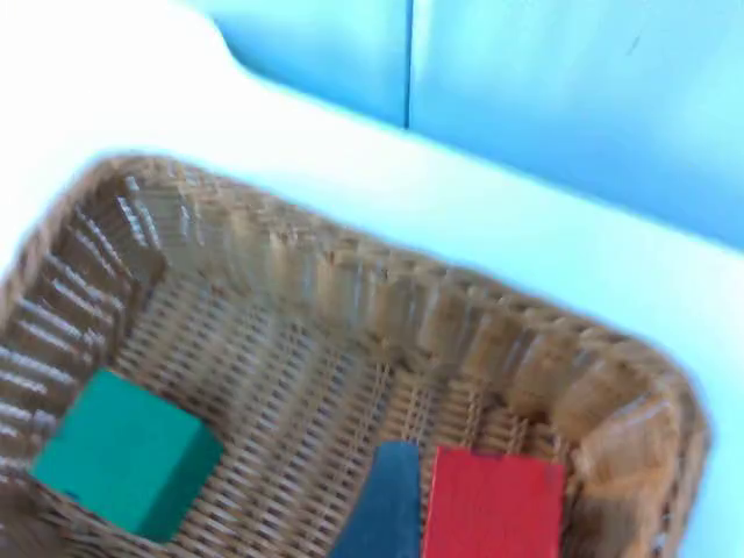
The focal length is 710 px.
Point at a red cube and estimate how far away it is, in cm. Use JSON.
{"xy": [495, 505], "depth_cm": 26.8}
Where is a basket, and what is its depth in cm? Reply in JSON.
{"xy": [384, 302], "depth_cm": 31.9}
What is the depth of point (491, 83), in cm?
38.1
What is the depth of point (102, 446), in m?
0.28
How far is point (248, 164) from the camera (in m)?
0.40
